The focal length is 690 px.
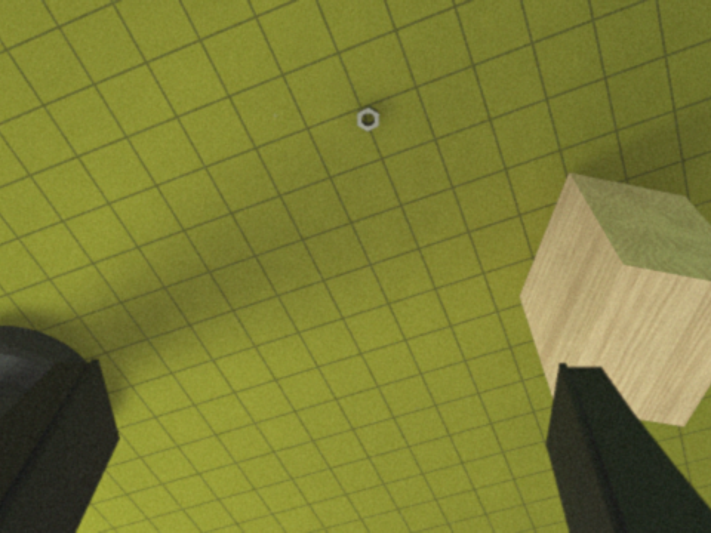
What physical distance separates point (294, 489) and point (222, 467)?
0.161 feet

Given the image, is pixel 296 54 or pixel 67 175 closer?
pixel 296 54

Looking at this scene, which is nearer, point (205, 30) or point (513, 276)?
point (205, 30)

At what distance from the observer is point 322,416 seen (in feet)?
1.381

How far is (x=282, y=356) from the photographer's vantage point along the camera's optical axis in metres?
0.396

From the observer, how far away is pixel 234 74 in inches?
12.21

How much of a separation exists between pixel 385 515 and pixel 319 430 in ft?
0.301

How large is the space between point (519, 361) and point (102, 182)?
244mm

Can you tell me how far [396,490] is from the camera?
0.456m

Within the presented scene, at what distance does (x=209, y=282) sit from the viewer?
14.55 inches

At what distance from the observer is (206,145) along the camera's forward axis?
1.078 feet

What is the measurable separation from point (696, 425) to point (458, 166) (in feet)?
0.773

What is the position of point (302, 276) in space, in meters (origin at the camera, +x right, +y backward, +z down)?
(-0.028, -0.367, 0.005)

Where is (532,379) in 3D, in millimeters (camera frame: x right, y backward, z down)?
(104, -403, 67)

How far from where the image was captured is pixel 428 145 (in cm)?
32.6

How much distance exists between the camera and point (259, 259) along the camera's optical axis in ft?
1.187

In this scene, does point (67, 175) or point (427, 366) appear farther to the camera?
point (427, 366)

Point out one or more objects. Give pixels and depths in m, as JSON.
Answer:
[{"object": "nut", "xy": [368, 125], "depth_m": 0.318}, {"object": "block", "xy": [637, 295], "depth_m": 0.268}]
